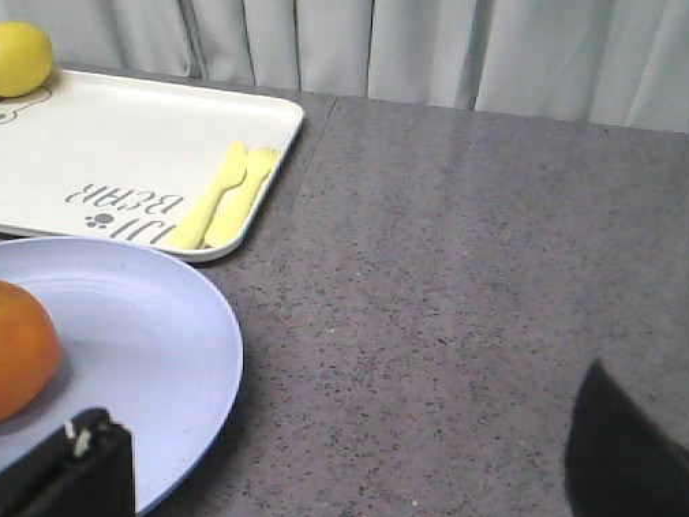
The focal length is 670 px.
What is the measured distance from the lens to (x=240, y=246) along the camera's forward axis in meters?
0.480

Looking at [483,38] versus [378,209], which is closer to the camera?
[378,209]

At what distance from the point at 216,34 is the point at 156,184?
0.764ft

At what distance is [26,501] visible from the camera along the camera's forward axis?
0.273ft

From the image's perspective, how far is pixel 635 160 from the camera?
0.627m

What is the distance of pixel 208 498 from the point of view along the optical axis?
0.315m

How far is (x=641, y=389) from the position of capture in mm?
391

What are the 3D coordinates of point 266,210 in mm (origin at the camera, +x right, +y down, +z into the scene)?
(-60, -37, 519)

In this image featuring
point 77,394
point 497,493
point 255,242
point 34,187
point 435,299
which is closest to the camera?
point 497,493

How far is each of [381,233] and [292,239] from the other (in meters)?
0.067

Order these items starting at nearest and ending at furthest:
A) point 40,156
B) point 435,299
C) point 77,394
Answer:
point 77,394 < point 435,299 < point 40,156

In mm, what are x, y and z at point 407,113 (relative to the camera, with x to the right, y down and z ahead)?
(63, -145, 680)

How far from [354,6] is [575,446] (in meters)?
0.609

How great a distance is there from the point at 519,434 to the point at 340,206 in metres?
0.239

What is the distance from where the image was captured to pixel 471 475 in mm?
335

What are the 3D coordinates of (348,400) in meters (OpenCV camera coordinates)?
(0.002, 0.078, 0.370)

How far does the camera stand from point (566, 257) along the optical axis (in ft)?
1.625

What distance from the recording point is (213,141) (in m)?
0.599

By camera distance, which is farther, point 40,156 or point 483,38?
point 483,38

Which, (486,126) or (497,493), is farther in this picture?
(486,126)

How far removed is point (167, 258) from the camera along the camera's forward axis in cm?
41.0

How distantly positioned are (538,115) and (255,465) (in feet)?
1.655

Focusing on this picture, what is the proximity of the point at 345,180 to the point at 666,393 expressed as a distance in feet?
0.954
